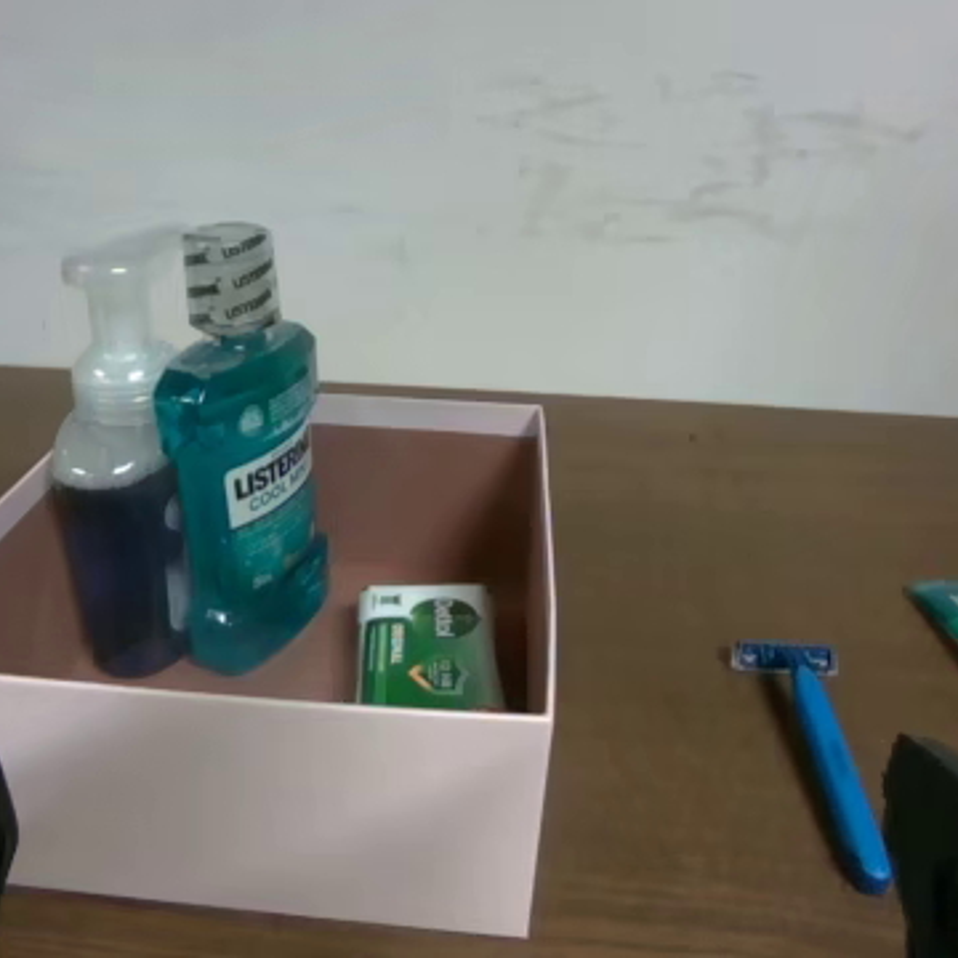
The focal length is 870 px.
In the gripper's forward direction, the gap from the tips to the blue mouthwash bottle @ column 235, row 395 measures 213 millimeters.
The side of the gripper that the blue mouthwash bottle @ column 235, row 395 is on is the left.
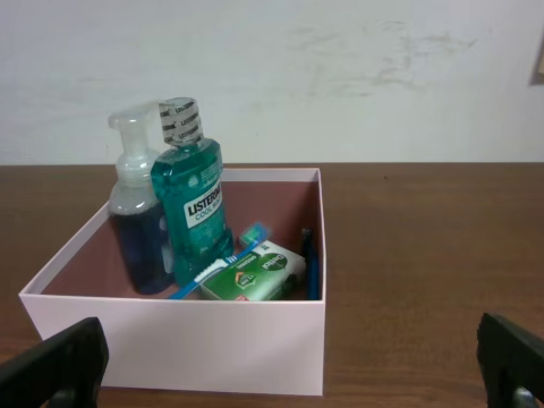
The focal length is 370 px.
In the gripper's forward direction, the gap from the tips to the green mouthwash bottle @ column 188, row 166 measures 215 millimeters.
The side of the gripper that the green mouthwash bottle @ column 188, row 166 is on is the left.
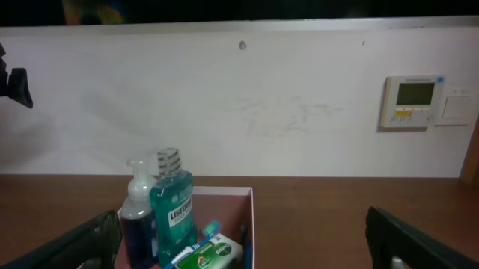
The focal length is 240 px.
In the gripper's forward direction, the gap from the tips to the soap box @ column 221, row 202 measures 258 millimeters.
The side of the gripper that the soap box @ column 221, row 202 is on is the left.
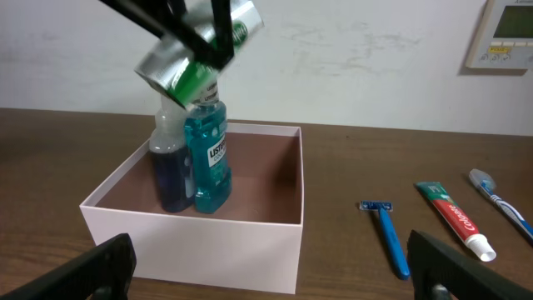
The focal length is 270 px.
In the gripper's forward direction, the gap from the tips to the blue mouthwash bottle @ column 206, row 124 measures 213 millimeters.
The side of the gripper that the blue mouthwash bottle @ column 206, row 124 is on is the left.
